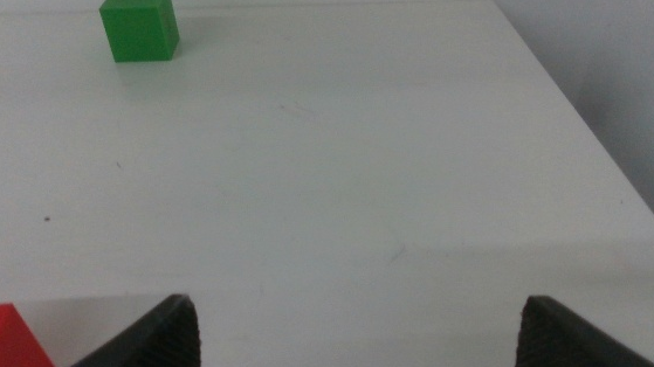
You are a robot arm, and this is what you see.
Q1. How far away does the surface at (597,290) sit from the point where this was shot (cm)? Roughly is fine.
A1. 27 cm

Q2. Please tell me the depth of the surface at (546,305) as seen from the camera. Answer in cm. Roughly is fine.
A2. 11 cm

Q3. please estimate depth for the surface at (206,25)
Answer in cm. Roughly is fine.
A3. 55 cm

Q4. camera distance: the surface at (460,279) less than the surface at (569,115)? Reply YES or NO.
A4. YES

Q5. From this vantage point, how far off is the surface at (396,244) (cm)? Roughly is fine.
A5. 30 cm

Q6. What's the camera's distance to the surface at (585,150) (cm)? Roughly is fine.
A6. 37 cm

Q7. The surface at (569,115) and the surface at (585,150): distance (cm)? Roughly is fine.
A7. 5 cm

